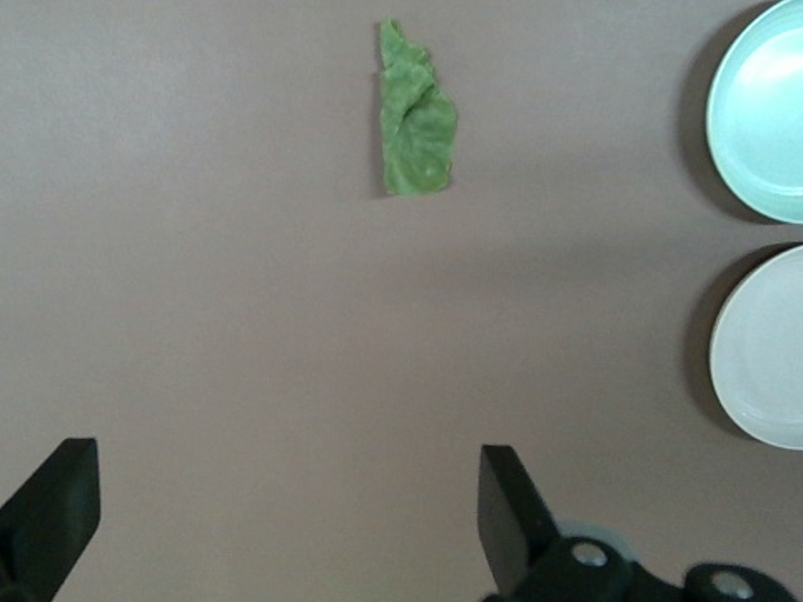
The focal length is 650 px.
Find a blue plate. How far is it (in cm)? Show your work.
Position in the image: (783, 100)
Edges: (782, 0), (782, 220)
Span in the image = 220 - 0 = 220 px
Physical span ≈ 18.6 cm
Depth = focal length * physical span / span in the image = 650 * 18.6 / 220 = 55.0 cm
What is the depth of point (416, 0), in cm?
54.7
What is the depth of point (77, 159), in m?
0.562
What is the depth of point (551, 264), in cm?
58.7
